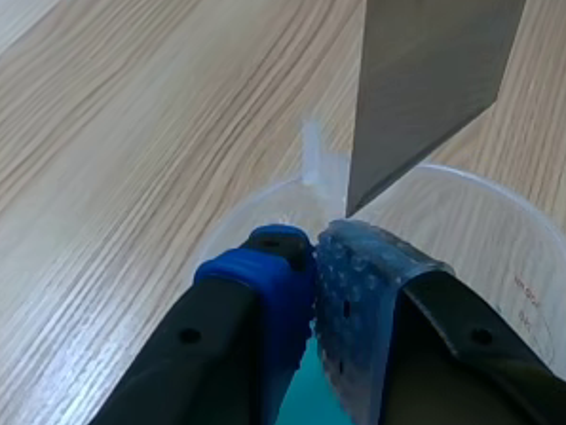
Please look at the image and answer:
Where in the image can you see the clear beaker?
(551,295)

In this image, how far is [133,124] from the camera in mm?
359

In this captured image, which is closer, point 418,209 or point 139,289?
point 418,209

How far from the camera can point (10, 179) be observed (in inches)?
13.23

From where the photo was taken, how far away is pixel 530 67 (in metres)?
0.379

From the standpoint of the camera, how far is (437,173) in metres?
0.203

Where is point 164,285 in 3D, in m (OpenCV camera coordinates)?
(-0.047, 0.029, 0.293)

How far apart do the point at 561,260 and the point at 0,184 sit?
0.248 metres

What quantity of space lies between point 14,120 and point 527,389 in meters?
0.332

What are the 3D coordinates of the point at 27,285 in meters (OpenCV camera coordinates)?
(-0.102, 0.029, 0.294)

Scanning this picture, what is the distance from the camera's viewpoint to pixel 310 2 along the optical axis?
425 mm

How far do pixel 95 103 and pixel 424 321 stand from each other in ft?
1.005

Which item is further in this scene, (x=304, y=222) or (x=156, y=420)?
(x=304, y=222)

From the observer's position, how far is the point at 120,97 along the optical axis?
0.373m

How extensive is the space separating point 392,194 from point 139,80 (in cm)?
20.9

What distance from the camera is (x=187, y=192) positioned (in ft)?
1.074

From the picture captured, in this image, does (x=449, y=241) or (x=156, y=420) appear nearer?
(x=156, y=420)

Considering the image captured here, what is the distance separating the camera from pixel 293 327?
11.4 cm
